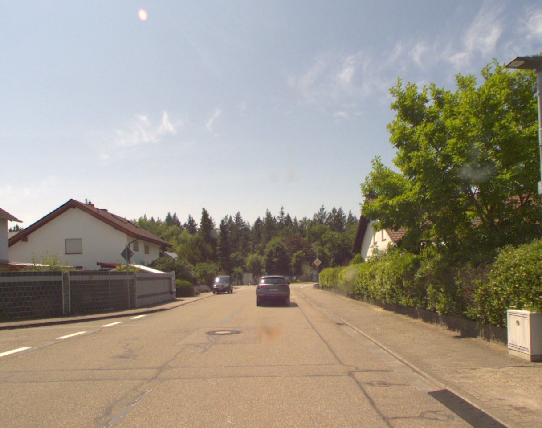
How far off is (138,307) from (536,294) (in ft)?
59.6

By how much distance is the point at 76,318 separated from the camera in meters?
16.3

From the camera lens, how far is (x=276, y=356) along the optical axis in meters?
7.91

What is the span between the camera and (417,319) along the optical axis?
13343mm

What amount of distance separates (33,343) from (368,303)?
599 inches

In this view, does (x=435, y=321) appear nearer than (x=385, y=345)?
No

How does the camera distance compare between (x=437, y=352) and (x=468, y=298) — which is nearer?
(x=437, y=352)

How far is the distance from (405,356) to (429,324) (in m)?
4.95

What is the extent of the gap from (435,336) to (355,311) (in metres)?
7.39

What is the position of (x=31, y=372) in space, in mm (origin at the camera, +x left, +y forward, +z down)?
(3897, 6648, 2551)

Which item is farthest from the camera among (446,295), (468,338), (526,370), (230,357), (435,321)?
(435,321)

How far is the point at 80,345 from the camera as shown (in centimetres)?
936

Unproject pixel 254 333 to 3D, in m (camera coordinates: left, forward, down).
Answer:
(0.42, 11.02, 3.11)

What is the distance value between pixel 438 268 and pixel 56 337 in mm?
9871

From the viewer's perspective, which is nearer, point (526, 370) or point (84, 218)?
point (526, 370)

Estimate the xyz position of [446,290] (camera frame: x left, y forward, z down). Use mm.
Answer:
(-4665, 11431, 2050)

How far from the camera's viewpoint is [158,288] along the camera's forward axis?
27567 millimetres

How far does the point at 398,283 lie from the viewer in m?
14.8

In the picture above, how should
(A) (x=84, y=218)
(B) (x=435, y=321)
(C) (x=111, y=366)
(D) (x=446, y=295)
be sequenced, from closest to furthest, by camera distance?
(C) (x=111, y=366) < (D) (x=446, y=295) < (B) (x=435, y=321) < (A) (x=84, y=218)

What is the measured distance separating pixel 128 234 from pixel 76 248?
4.52 m

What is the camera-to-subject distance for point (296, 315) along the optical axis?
16.1 metres

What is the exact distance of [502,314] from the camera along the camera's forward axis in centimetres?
827

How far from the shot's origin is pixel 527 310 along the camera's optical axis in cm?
723
